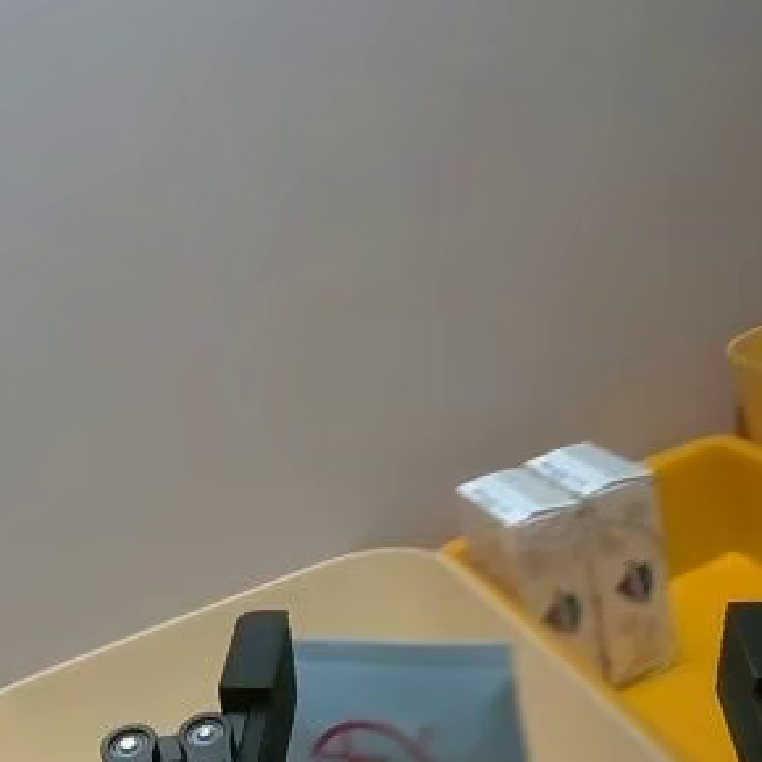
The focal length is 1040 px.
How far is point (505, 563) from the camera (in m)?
0.46
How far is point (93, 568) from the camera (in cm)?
47.2
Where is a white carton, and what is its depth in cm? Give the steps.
Position in the image: (613, 487)
Endpoints: (582, 446), (661, 668)
Size in pixels = √((661 - 582)² + (668 - 446)²) = 236 px
True size ≈ 11.1 cm
Distance = focal length × true size / size in pixels = 1040 × 11.1 / 236 = 48.9 cm
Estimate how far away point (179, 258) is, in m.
0.45
